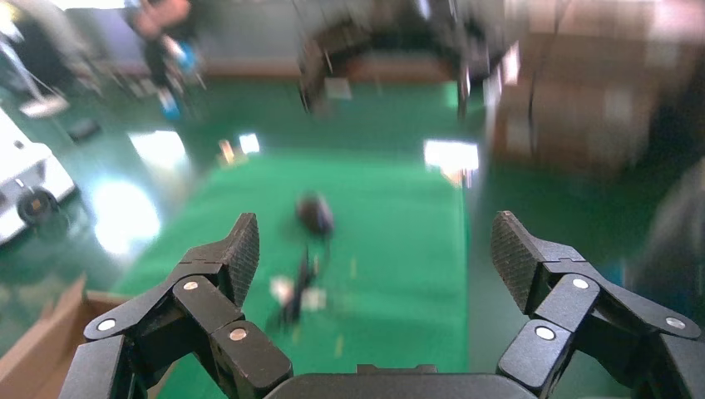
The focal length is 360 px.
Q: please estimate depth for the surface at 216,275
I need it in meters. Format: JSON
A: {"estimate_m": 0.115}
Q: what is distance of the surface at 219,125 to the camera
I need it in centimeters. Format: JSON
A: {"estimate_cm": 78.2}
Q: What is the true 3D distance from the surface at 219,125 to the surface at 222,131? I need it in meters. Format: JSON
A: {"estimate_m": 0.030}
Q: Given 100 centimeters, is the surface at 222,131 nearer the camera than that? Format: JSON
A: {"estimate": true}
